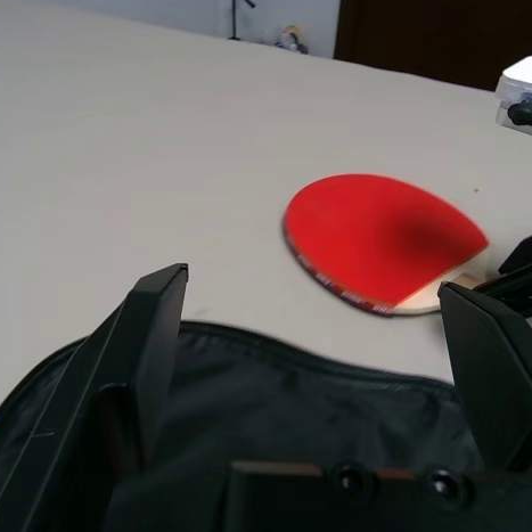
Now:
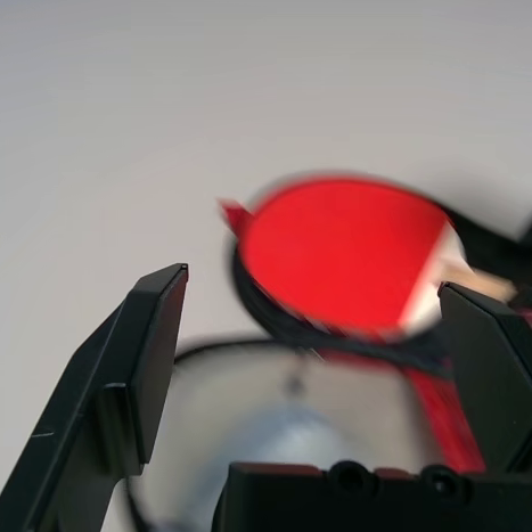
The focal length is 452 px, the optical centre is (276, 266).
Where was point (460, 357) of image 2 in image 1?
on the gripper
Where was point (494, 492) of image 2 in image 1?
on the gripper
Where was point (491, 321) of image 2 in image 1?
on the gripper
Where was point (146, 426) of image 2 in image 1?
on the gripper
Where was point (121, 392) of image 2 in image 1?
on the gripper
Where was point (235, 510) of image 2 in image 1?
on the gripper
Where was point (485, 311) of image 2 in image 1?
on the gripper
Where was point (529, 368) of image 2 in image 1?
on the gripper
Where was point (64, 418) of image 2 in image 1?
on the gripper
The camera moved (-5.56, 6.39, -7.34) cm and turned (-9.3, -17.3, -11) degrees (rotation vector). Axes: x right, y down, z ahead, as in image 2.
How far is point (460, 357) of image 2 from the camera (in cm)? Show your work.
Same point in image 1: it moves with the camera, so can't triangulate
Depth: about 11.3 cm
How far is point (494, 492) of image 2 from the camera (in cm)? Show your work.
Same point in image 1: it moves with the camera, so can't triangulate
Depth: about 5.9 cm
